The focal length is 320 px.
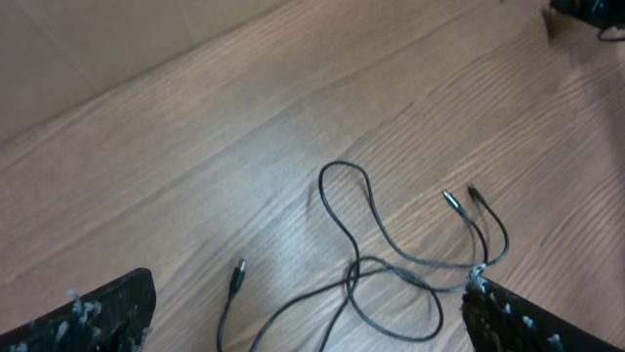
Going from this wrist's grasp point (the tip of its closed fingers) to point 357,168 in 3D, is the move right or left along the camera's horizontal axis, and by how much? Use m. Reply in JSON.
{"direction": "right", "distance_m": 0.063}

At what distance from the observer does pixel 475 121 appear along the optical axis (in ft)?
1.679

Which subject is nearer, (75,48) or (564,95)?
(75,48)

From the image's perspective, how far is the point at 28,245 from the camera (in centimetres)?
38.4

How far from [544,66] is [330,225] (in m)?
0.486

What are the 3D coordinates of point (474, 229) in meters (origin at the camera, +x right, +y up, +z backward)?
(0.236, -0.077, -0.463)

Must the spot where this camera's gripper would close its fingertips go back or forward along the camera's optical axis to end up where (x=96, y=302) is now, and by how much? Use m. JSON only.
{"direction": "back", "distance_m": 0.025}

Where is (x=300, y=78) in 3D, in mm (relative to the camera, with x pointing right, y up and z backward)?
(-20, 151, -491)

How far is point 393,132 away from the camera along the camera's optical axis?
487 millimetres

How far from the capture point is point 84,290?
378 millimetres

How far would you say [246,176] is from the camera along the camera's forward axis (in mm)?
441

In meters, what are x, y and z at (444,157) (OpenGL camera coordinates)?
(0.202, 0.029, -0.488)

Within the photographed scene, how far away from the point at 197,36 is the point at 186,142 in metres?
0.162

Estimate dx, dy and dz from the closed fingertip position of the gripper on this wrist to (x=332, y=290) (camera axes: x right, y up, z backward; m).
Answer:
(0.026, -0.116, -0.320)

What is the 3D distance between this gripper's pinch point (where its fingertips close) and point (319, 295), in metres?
0.339

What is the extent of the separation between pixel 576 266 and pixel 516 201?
0.415 feet

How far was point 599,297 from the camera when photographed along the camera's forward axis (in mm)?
461

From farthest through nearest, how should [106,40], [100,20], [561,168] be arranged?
1. [561,168]
2. [106,40]
3. [100,20]

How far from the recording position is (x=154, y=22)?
0.403m

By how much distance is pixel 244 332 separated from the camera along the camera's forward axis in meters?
0.389

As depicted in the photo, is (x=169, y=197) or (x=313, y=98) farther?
(x=313, y=98)

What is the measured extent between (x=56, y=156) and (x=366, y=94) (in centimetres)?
44.4

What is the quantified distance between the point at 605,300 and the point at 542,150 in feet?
0.778

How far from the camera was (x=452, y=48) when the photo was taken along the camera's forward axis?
1.788 feet

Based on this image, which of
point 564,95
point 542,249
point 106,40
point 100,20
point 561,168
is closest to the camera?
point 100,20

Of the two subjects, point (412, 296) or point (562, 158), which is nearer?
point (412, 296)

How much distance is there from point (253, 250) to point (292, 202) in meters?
0.082
